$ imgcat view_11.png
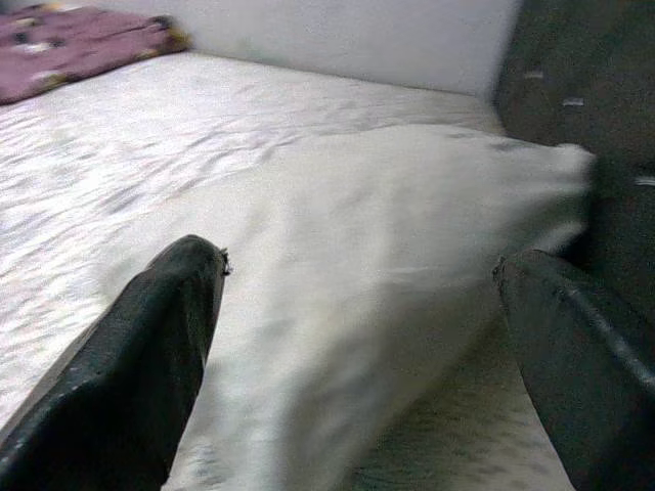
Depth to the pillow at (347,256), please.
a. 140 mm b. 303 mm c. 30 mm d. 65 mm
b
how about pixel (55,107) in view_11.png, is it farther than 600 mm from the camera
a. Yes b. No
a
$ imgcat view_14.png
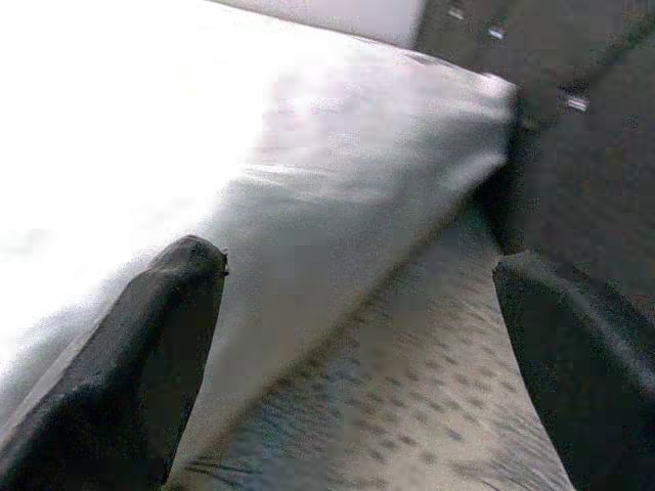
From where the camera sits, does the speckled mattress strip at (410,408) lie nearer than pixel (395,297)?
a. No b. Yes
b
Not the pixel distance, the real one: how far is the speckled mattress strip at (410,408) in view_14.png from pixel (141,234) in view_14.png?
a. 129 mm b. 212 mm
b
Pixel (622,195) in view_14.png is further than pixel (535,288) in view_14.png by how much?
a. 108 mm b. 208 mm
b
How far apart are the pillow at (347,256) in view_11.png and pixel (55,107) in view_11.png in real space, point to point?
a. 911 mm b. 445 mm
a
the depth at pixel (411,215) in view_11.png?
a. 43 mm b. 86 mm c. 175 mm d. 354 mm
d
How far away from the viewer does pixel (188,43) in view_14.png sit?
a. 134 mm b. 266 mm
b
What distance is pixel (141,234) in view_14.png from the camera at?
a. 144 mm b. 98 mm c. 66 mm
a
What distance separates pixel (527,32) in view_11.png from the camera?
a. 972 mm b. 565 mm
a
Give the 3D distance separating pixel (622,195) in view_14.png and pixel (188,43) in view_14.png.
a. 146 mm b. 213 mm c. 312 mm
c
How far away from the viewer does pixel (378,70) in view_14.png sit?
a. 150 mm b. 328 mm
b
